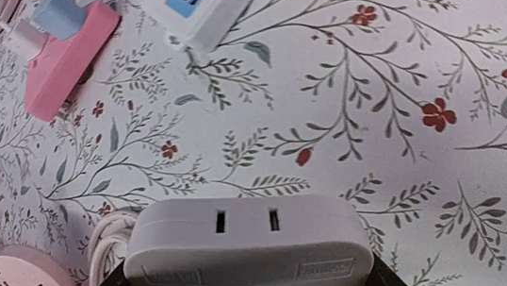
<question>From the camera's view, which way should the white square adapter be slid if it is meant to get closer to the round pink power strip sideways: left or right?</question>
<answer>left</answer>
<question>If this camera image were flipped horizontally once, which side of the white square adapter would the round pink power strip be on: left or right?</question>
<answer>right</answer>
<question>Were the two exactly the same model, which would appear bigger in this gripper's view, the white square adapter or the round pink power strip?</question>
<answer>the white square adapter</answer>
